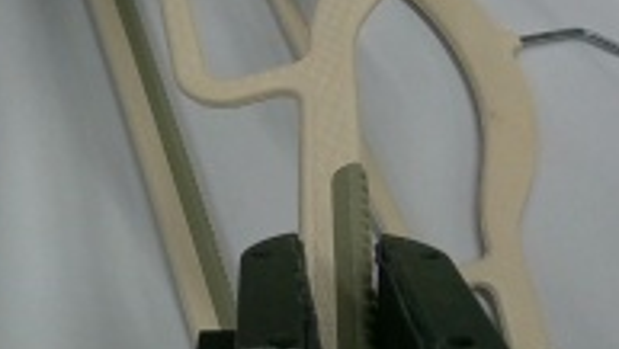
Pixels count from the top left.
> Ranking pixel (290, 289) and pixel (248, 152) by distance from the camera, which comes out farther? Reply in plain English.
Pixel (248, 152), I'd say.
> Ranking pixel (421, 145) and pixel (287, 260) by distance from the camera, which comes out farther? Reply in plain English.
Pixel (421, 145), I'd say.
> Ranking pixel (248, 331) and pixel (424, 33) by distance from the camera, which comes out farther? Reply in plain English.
Pixel (424, 33), I'd say.
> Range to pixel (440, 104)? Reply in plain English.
Roughly 8.8in.
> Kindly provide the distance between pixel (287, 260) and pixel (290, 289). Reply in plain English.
0.3in or so.
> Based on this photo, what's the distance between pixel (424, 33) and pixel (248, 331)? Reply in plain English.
About 7.1in, straight-line.
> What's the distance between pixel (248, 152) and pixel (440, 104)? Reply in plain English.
I get 2.5in.
